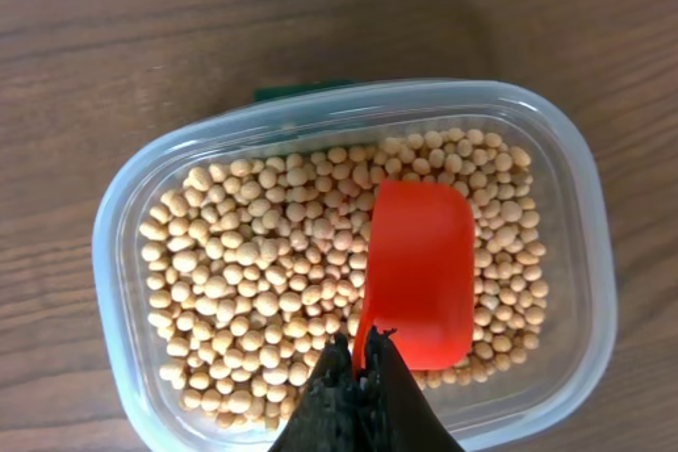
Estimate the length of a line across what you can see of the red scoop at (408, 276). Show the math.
Actual span ≈ 3.4 cm
Opposite edges: (367, 271), (474, 285)
Span in the image = √((474 − 367)² + (285 − 271)²) = 108 px
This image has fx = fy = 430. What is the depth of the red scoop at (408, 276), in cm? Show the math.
Distance = focal length × actual span ÷ span in the image = 430 × 3.4 ÷ 108 = 13.5 cm
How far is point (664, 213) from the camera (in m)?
0.210
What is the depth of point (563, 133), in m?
0.135
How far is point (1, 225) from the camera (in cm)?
19.6
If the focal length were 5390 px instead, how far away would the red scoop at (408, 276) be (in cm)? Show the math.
Distance = focal length × actual span ÷ span in the image = 5390 × 3.4 ÷ 108 = 169.7 cm
